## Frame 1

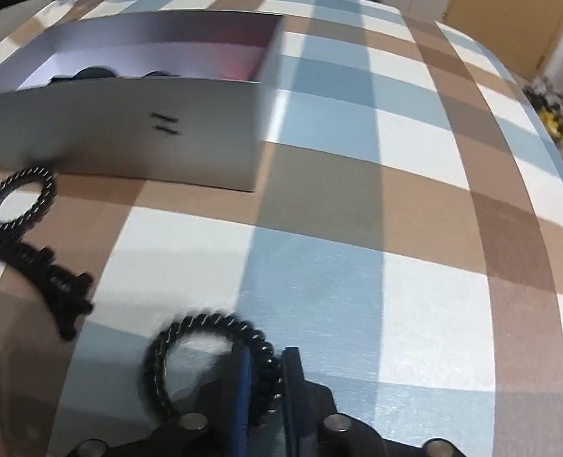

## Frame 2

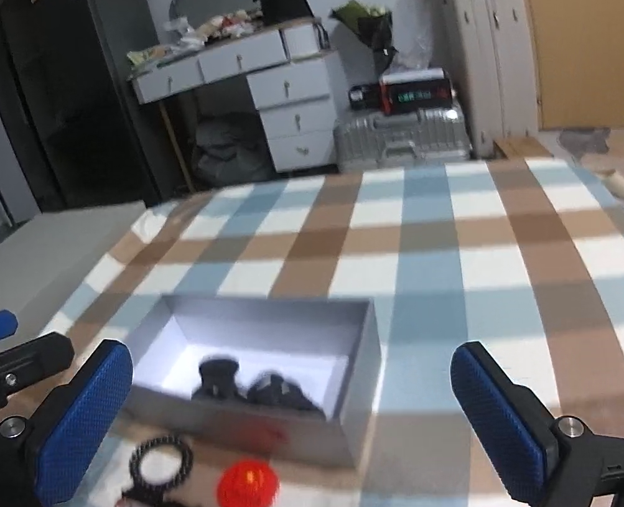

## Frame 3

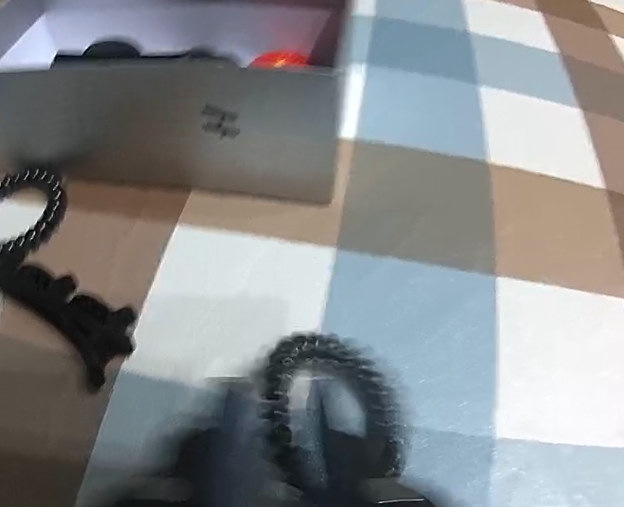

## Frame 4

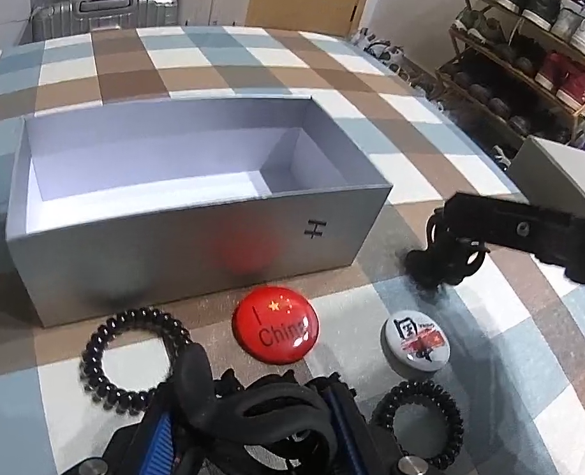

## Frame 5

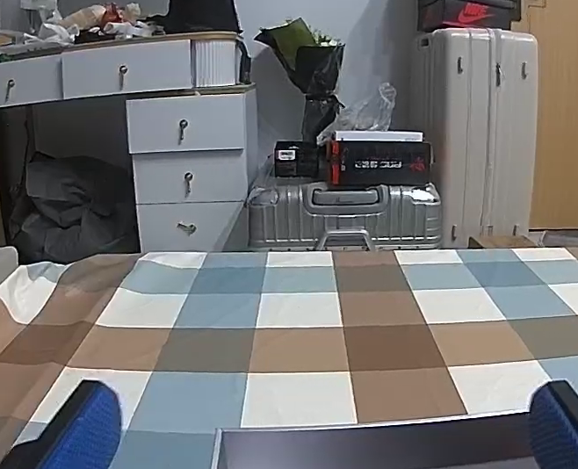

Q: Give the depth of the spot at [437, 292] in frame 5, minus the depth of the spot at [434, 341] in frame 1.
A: 0.314 meters
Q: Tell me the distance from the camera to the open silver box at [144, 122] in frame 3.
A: 0.171 meters
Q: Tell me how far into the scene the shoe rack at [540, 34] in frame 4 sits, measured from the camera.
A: 1.116 meters
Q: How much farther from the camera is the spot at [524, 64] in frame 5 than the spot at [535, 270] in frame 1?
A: 1.177 meters
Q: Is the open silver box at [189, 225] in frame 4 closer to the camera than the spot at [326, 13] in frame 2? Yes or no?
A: yes
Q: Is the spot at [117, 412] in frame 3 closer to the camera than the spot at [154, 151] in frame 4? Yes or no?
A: yes
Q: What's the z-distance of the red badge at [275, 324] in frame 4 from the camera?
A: 0.192 meters
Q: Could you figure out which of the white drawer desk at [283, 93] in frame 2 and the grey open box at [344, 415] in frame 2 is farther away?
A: the white drawer desk
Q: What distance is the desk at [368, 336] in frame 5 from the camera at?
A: 0.380 meters
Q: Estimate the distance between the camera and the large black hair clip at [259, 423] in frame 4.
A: 0.087 meters
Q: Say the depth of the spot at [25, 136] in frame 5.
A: 1.902 meters
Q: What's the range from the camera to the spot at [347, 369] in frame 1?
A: 0.124 meters
